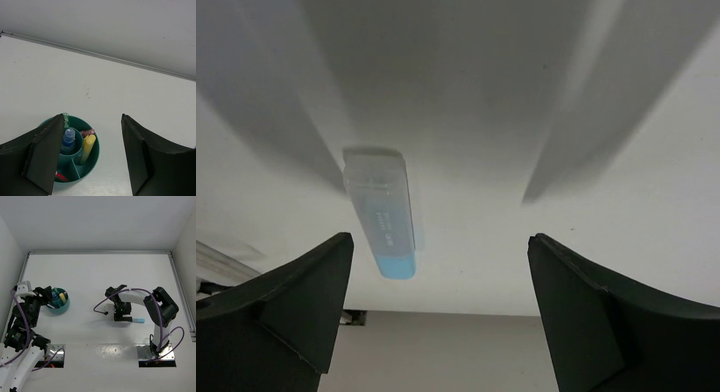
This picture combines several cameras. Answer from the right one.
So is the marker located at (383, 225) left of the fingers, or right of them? Left
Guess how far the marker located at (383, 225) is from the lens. 15.9 cm
